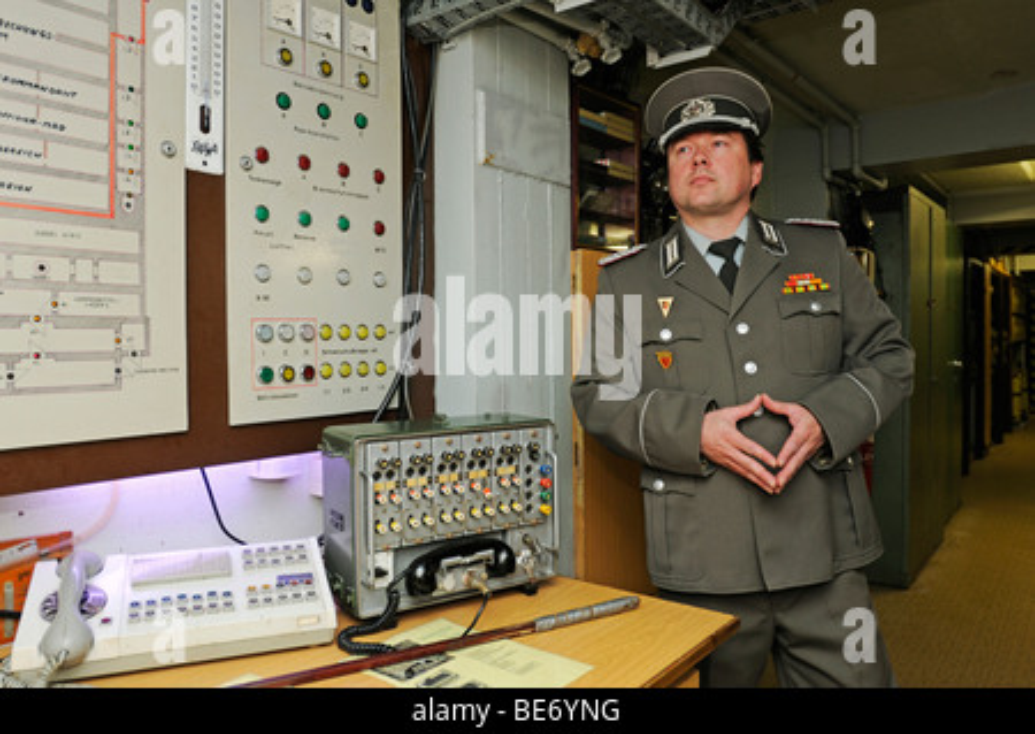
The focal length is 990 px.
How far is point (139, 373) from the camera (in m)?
1.708
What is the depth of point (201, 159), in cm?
177.6
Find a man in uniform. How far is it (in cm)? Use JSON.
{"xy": [748, 401], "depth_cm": 188.2}
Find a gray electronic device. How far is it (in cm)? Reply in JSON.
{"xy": [438, 509], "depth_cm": 171.0}
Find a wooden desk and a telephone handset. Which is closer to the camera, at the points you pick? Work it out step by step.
Wooden desk: at (592, 643), depth ≈ 156.2 cm
Telephone handset: at (70, 615), depth ≈ 140.9 cm
Depths: 140.9 < 156.2
Closer: telephone handset
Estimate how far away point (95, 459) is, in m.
1.665
